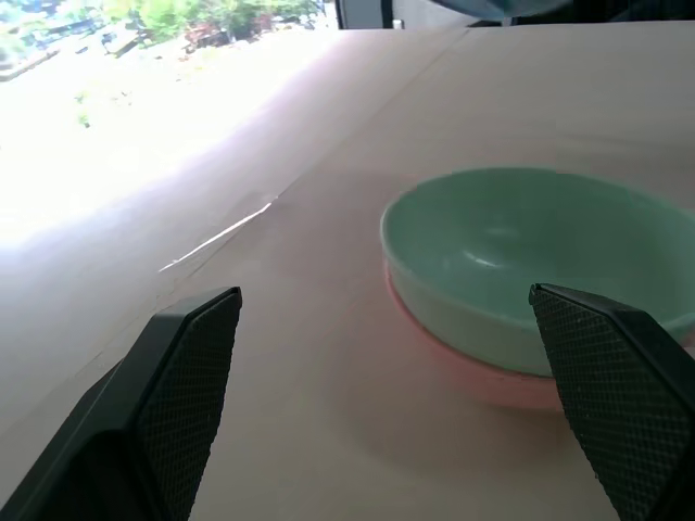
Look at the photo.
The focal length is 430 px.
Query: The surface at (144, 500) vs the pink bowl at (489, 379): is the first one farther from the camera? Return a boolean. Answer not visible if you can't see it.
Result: false
